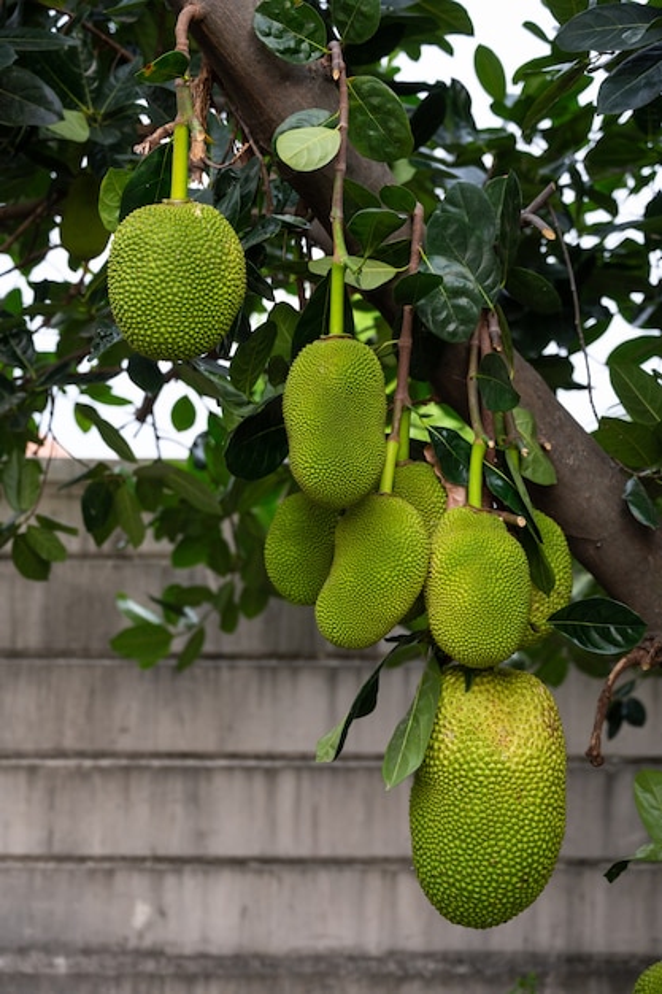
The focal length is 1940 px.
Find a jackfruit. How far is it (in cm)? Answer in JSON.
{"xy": [489, 796], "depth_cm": 253.3}
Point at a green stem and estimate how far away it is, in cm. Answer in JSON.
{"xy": [180, 162], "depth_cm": 254.1}
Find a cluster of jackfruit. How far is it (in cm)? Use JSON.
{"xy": [465, 621], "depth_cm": 254.1}
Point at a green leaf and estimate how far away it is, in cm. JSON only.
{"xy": [461, 262], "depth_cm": 275.7}
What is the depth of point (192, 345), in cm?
249.7
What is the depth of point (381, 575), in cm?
258.6
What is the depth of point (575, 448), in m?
3.044
